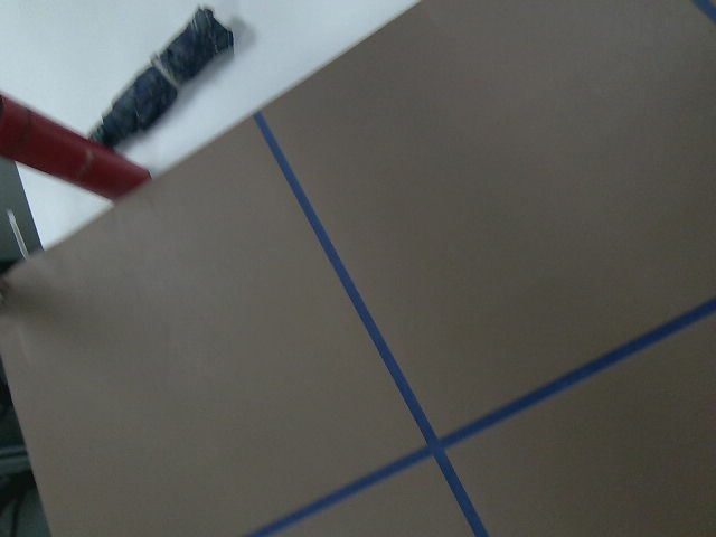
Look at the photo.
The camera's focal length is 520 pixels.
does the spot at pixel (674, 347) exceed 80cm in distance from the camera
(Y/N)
N

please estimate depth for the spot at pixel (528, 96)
Approx. 48cm

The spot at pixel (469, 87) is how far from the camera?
Approx. 50cm

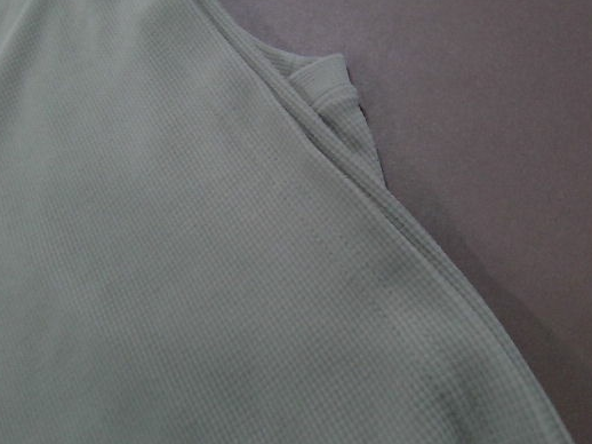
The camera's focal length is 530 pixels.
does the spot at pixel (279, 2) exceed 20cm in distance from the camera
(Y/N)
Y

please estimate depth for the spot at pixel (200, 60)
Approx. 23cm

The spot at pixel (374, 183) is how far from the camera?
Approx. 19cm

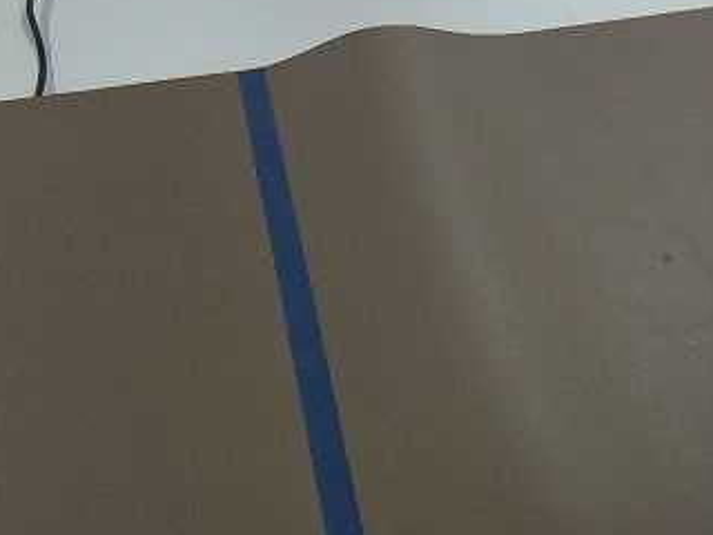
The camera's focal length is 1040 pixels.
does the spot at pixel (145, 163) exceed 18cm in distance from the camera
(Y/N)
Y

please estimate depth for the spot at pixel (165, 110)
Approx. 38cm

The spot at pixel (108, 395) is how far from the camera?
Approx. 31cm

